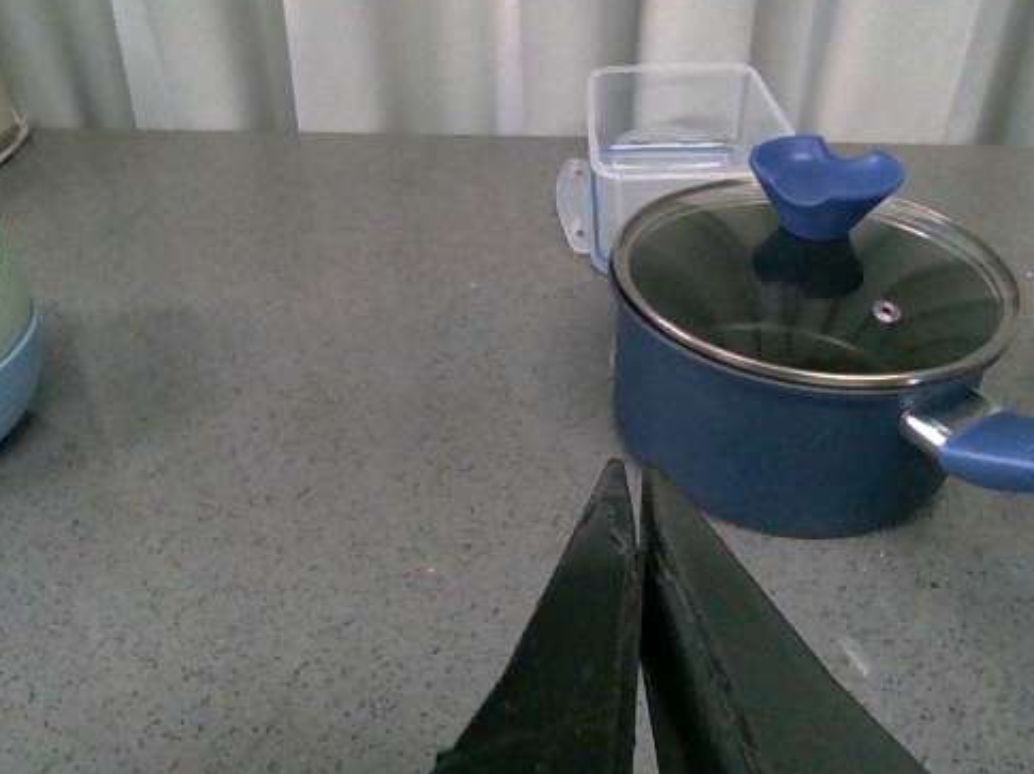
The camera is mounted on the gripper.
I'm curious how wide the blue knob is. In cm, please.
about 5.0 cm
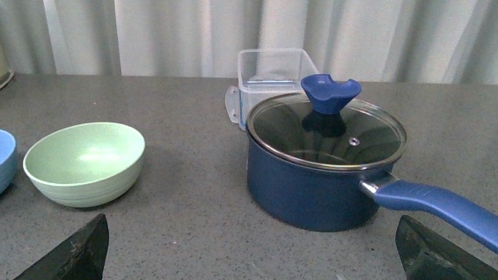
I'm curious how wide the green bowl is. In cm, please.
about 12.8 cm
